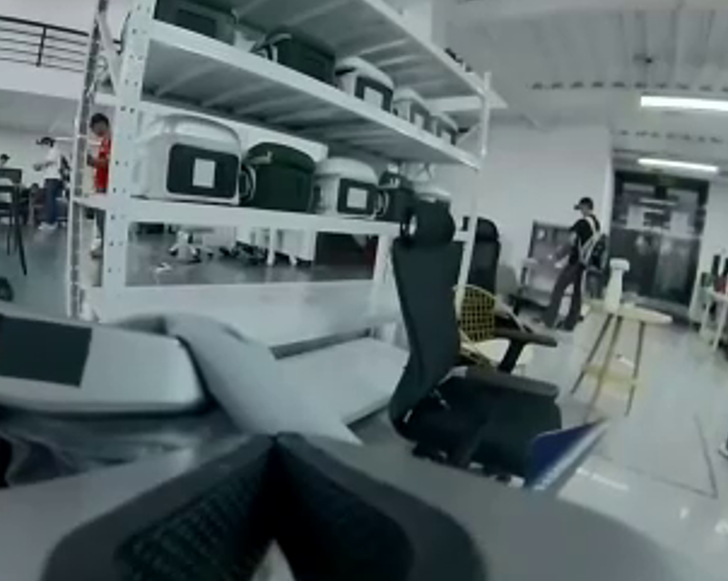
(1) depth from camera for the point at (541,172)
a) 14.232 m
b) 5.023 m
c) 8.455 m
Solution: b) 5.023 m
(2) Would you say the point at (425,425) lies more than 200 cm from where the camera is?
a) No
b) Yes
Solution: a) No
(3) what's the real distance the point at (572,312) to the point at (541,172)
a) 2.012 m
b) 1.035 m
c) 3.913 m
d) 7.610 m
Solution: a) 2.012 m
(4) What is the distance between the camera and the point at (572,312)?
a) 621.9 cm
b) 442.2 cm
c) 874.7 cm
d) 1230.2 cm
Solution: b) 442.2 cm
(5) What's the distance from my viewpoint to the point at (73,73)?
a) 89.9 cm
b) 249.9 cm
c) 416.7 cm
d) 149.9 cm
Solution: c) 416.7 cm
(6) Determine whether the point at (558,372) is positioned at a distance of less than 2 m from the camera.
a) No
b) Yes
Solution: a) No
